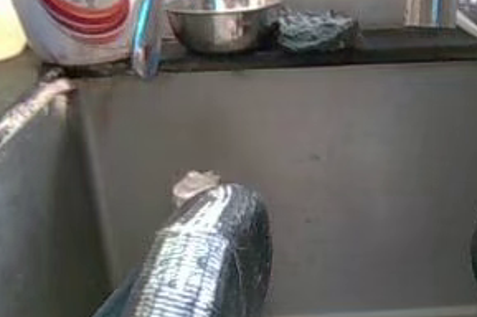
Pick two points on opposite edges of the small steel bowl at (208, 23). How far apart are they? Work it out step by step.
Real size: about 7.3 cm
Opposite edges: (171, 26), (277, 20)
Apparent size = sqrt((277 - 171)^2 + (26 - 20)^2) = 106 px
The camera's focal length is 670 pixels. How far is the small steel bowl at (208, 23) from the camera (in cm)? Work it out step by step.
Depth = focal length * real size / apparent size = 670 * 7.3 / 106 = 46.1 cm
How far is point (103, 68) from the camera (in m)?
0.459
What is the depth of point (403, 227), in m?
0.521
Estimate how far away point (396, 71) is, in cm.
47.1
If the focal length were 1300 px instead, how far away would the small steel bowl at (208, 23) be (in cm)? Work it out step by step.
Depth = focal length * real size / apparent size = 1300 * 7.3 / 106 = 89.5 cm
